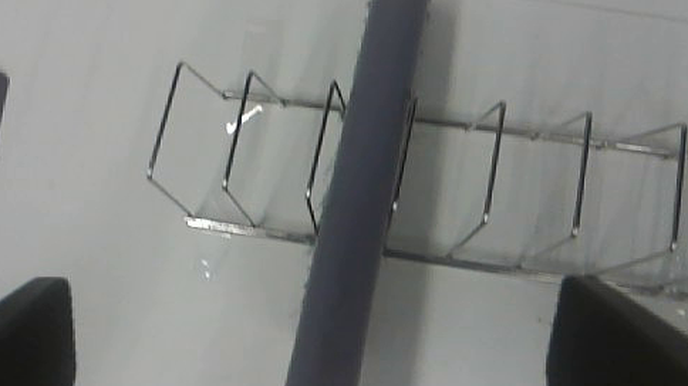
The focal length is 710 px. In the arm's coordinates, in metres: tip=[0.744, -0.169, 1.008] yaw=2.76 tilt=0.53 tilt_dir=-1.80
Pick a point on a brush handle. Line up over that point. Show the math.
Brush handle: at (356, 254)
Spot straight below the gripper: (340, 284)
Offset right in the image ~ 0.007 m
Offset up in the image ~ 0.012 m
Image right, in the arm's axes = (cos(yaw), sin(yaw)) = (cos(2.76), sin(2.76)) = (-0.928, 0.372)
Image up, in the arm's axes = (-sin(yaw), cos(yaw)) = (-0.372, -0.928)
Move = offset right * image right + offset up * image up = 0.007 * (-0.928, 0.372) + 0.012 * (-0.372, -0.928) = (-0.011, -0.009) m
Target = tip + move = (0.744, -0.169) + (-0.011, -0.009) = (0.733, -0.178) m
Length of the move = sqrt((-0.011)**2 + (-0.009)**2) = 0.014 m
Lined up before the move (within 0.02 m)? 0.014 < 0.02, so yes
